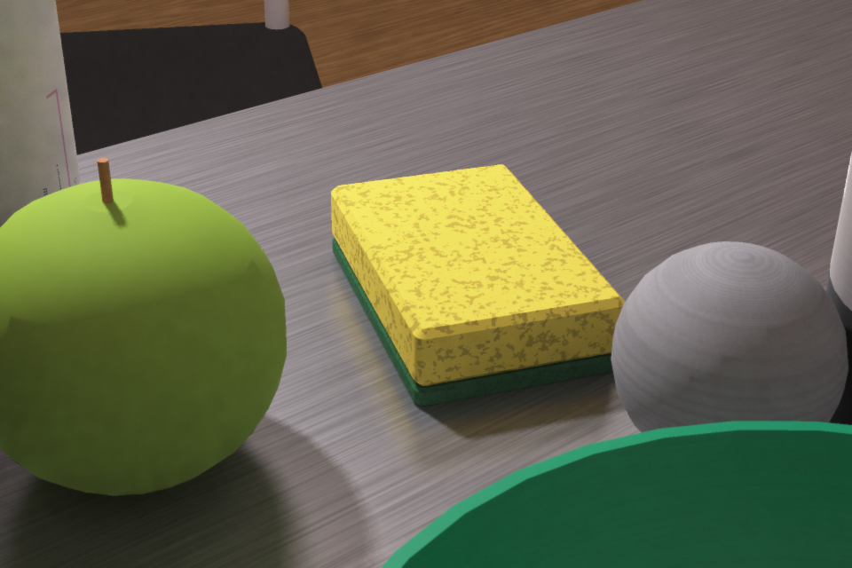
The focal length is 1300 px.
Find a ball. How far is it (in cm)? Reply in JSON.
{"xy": [729, 341], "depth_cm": 29.3}
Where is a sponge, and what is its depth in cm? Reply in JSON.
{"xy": [472, 284], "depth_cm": 35.8}
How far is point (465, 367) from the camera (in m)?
0.346
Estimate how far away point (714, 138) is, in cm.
50.6
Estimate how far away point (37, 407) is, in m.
0.277
